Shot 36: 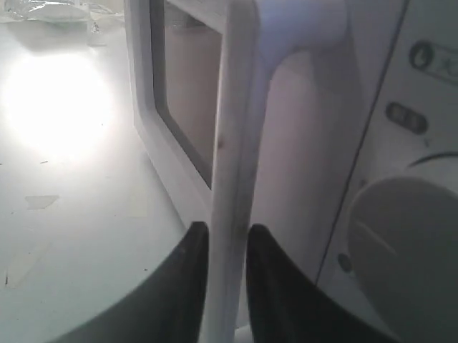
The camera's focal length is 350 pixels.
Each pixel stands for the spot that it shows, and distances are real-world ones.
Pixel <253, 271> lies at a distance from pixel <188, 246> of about 2 centimeters.
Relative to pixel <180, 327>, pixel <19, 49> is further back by 65 centimeters.
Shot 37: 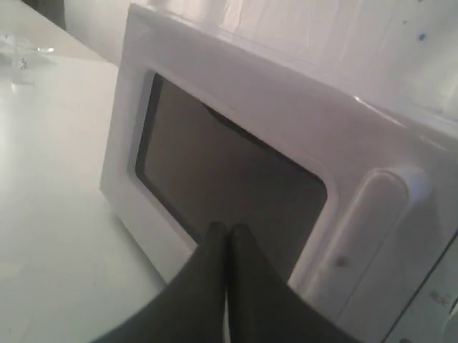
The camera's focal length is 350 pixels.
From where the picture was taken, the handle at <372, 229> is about 16 centimeters away.
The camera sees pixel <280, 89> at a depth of 21 centimeters.
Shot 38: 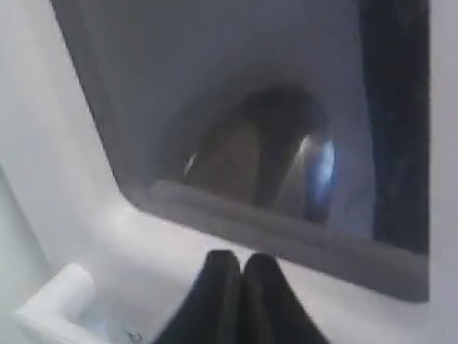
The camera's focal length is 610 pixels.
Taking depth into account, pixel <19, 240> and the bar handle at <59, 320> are 4 centimeters apart.
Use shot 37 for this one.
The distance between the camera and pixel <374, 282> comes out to 17 centimeters.
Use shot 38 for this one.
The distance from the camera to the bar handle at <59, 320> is 26 centimeters.
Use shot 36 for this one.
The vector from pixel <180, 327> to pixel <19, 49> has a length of 80 centimeters.
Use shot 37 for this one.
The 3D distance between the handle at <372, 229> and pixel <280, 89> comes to 10 centimeters.
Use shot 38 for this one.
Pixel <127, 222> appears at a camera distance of 24 centimeters.
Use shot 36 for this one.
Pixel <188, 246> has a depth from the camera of 10 centimeters.
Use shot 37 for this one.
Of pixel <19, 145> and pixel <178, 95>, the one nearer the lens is pixel <178, 95>.
